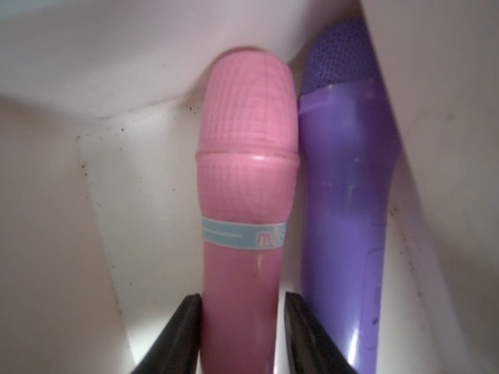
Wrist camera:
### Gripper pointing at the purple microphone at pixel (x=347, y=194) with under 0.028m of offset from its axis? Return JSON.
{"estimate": false}

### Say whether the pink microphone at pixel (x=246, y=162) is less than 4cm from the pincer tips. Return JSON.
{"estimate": false}

